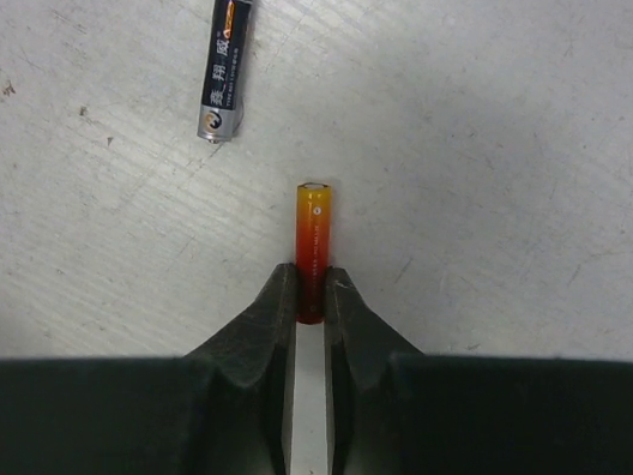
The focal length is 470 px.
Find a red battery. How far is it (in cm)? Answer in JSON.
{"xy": [312, 227], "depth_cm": 13.8}
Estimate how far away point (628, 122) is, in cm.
13.3
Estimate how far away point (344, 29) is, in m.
0.131
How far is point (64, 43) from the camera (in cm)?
13.7
